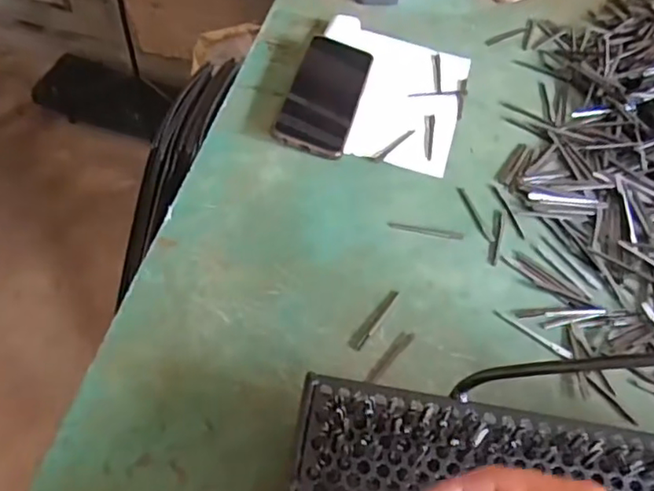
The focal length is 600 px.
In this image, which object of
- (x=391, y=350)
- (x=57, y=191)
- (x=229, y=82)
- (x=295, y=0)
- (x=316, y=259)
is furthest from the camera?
(x=57, y=191)

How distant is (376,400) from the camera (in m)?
0.38

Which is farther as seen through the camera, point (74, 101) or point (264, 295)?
point (74, 101)

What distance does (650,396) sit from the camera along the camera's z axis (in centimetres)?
47.6

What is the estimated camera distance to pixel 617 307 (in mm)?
522

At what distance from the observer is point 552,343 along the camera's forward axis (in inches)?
19.38

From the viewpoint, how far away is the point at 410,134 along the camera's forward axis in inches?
24.74

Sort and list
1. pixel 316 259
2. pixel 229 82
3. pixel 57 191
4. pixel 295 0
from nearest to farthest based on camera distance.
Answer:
pixel 316 259 → pixel 229 82 → pixel 295 0 → pixel 57 191

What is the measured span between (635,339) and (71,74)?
1.32 m

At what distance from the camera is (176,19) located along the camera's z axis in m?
1.38

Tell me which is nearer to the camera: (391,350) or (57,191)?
(391,350)

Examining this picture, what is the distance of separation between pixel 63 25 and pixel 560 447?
5.010 feet

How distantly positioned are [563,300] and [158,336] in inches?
13.47

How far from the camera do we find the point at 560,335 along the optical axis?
50.0 centimetres

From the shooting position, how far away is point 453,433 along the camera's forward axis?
36.6 centimetres

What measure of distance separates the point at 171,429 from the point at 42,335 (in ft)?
2.67

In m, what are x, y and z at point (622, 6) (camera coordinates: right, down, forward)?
(0.396, -0.320, 0.802)

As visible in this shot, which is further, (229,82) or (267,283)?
(229,82)

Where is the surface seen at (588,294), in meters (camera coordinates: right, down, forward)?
(0.231, 0.043, 0.528)

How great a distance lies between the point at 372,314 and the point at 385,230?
0.10m

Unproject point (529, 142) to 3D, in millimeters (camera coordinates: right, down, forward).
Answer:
(216, -110, 639)

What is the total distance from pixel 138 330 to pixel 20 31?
1.39 metres

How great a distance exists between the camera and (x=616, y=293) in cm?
52.8
